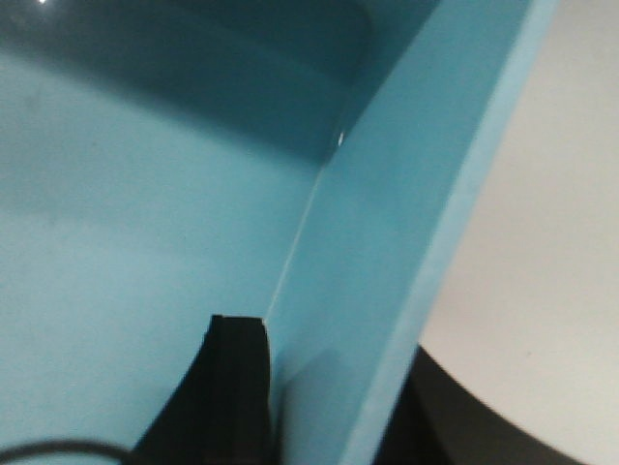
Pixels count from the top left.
In this photo, does point 107,95 lie less than 200 mm from the point the shot was taken from? Yes
How far is point 387,131 from where the picture was taken? Answer in a sentence. Point 387,131 has a depth from the camera of 109 mm.
Is point 345,190 at less than 300 mm from the camera? Yes
Quick one: point 362,449 nearer the lens than point 227,28? Yes
How far off is point 387,131 from point 227,28? Answer in a sentence. Between point 227,28 and point 387,131, the distance is 76 mm.
Please tell me the depth of point 280,278 as seen from the camera. Answer in a sentence. Measured from the camera, point 280,278 is 161 mm away.
Quick sanity check: point 128,148 more than 310 mm out from the camera? No
